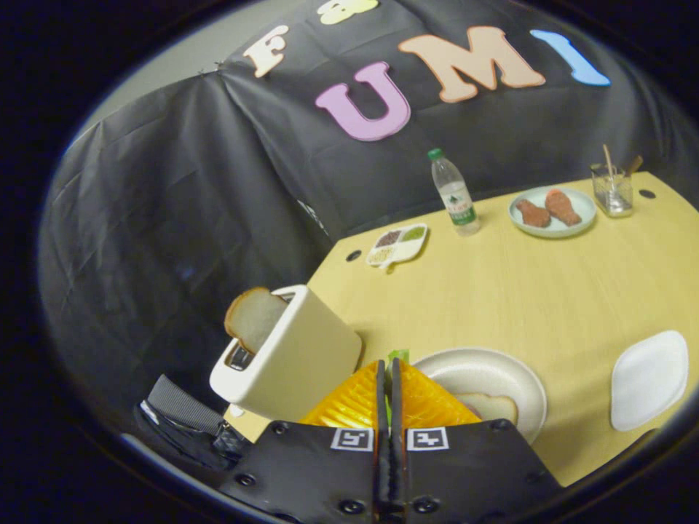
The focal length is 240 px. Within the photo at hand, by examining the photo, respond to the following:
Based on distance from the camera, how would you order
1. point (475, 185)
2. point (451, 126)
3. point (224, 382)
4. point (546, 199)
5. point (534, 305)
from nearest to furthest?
1. point (224, 382)
2. point (534, 305)
3. point (546, 199)
4. point (451, 126)
5. point (475, 185)

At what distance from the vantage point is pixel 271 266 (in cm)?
99.7

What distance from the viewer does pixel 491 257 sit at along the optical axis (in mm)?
428

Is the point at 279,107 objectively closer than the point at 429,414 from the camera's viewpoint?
No

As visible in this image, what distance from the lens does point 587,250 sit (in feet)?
0.917

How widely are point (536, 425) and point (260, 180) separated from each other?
3.686 ft

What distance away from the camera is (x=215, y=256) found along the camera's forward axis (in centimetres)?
83.2

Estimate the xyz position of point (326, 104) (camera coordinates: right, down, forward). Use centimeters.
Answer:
(-12.3, -67.9, 71.3)

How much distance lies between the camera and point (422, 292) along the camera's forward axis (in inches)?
17.73

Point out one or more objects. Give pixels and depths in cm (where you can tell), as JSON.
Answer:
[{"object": "bread slice", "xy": [253, 317], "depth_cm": 30.3}, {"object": "pale wooden table", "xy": [540, 291], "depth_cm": 29.0}, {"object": "glass", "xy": [611, 191]}, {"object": "plate", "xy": [496, 370], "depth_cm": 22.1}, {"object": "white toaster", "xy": [293, 361], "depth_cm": 26.5}, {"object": "water bottle", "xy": [455, 192]}]

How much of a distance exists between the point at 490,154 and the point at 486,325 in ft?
2.131

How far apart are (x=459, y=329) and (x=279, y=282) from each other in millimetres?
837

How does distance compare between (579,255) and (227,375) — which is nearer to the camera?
(227,375)

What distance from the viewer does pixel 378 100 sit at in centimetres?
63.8

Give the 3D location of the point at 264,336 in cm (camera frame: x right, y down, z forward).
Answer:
(-12.2, 11.5, 30.4)

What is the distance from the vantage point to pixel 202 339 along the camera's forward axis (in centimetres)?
74.3

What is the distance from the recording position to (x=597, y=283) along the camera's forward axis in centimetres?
22.2

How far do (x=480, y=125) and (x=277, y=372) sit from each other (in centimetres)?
86.4
